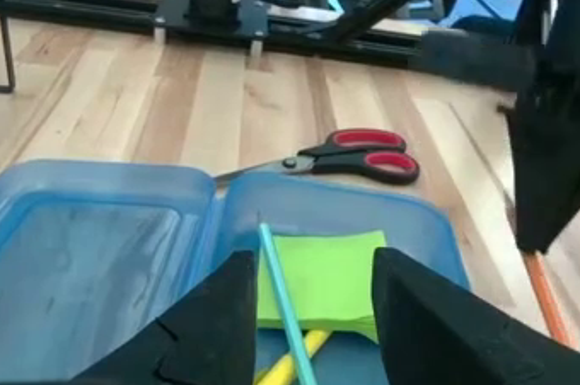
> remaining end effector advance to the teal pen near column 294, row 336, in centimeters? Roughly is fine. Just the number.
13
> How far is the yellow pencil near column 266, row 377 from my fingertips, in centimeters? Roughly is fine. Just the number.
17
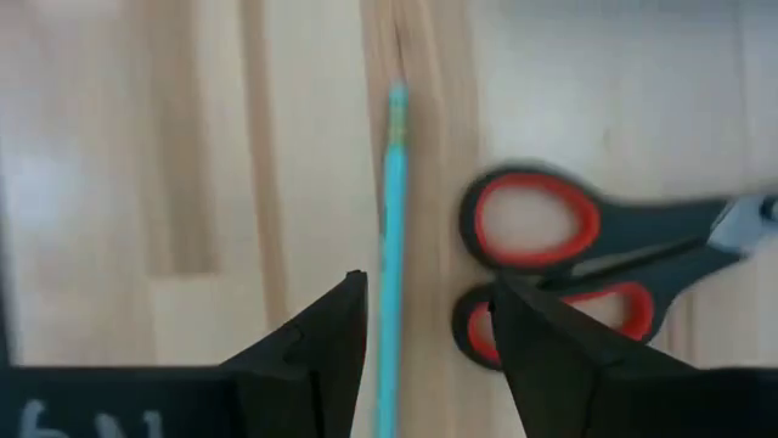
> remaining end effector advance to the teal pen near column 392, row 243, in centimeters? Roughly is fine. Just the number.
3
> How far is the red-handled scissors near column 542, row 248 from my fingertips, in centimeters? Roughly is fine. Just the number.
5
